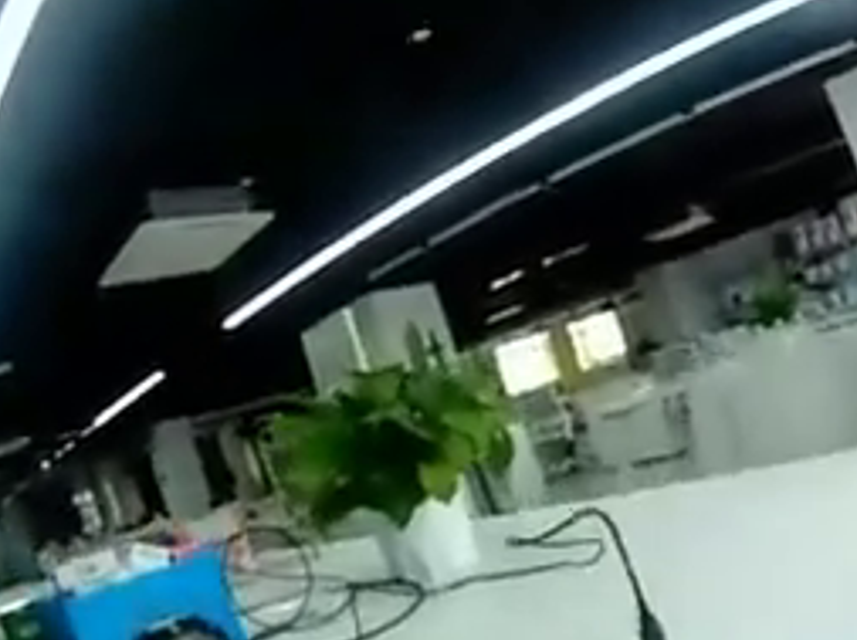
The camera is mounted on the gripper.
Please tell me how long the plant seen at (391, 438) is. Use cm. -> About 31.5 cm.
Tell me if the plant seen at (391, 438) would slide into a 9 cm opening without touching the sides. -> Nope
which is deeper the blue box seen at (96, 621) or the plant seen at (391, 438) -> The plant lies farther out.
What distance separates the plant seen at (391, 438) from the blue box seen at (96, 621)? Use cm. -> They're about 44.7 cm apart.
